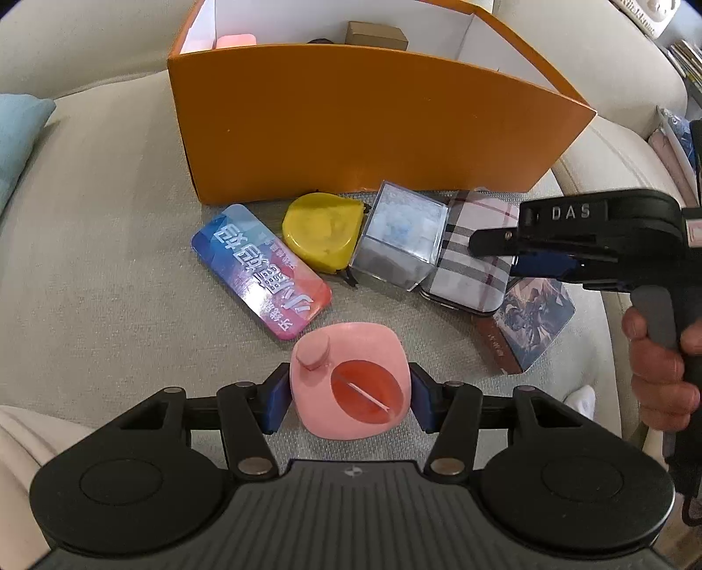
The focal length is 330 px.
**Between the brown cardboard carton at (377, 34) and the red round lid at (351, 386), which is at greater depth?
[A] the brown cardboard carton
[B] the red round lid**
A

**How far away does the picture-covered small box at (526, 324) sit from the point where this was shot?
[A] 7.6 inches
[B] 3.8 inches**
A

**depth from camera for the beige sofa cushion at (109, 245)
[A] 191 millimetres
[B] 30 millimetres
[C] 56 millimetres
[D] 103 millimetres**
A

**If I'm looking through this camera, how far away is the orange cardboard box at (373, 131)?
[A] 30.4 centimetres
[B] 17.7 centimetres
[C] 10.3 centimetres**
B

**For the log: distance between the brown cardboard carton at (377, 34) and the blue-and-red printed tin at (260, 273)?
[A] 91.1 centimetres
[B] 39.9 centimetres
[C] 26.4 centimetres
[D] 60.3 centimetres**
C

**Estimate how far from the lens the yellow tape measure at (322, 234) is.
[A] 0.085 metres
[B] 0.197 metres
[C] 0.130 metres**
B

